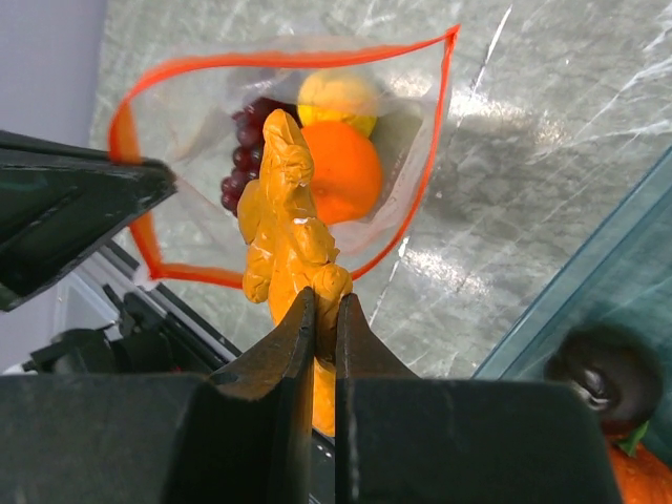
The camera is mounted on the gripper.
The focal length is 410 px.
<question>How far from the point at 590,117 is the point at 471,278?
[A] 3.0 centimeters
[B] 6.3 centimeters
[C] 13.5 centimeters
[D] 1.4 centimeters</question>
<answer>[C]</answer>
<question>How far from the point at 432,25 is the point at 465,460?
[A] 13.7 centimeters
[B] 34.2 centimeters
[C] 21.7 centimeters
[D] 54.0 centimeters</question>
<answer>[B]</answer>
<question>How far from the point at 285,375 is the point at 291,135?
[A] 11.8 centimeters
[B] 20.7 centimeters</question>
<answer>[A]</answer>
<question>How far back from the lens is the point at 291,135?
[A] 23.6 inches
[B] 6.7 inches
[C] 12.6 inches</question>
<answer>[B]</answer>
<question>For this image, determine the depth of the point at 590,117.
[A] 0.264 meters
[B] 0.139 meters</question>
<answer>[A]</answer>
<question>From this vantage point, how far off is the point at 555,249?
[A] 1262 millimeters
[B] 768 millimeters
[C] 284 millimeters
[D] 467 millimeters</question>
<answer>[C]</answer>
